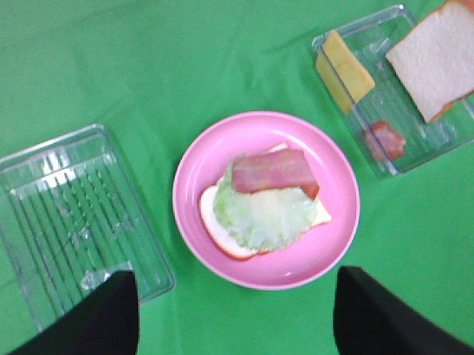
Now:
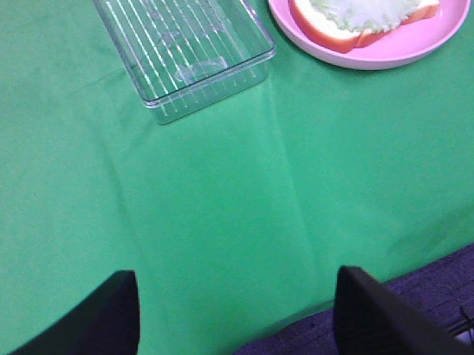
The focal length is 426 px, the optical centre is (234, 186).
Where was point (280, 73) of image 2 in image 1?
[184, 280]
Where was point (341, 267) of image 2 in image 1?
on the gripper
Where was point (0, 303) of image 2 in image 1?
out of view
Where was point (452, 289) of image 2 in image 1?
hidden
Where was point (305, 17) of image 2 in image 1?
[210, 230]
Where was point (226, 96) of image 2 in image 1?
hidden
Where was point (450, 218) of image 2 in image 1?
out of view
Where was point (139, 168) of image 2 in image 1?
out of view
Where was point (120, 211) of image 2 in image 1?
out of view
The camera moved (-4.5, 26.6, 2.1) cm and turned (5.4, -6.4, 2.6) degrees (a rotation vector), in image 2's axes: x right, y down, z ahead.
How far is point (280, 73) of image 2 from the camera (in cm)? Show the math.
Same point in image 1: (184, 280)
Lens distortion: small
With the camera's turn undone = (184, 280) rotated by (-5.4, 6.4, -2.6) degrees = (236, 324)
Shift in y = 324 - 73 = 251 px
Pixels from centre = 324 - 186 = 138 px
Depth = (focal length * move down - pixels from centre * move ahead) / shift = (426 * 26.6 - 138 * 2.1) / 251 = (11331.6 - 289.8) / 251 = 11041.8 / 251 = 44.0 cm
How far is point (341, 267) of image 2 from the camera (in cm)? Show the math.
Same point in image 1: it moves with the camera, so can't triangulate
Depth by eye ~ 11.8 cm
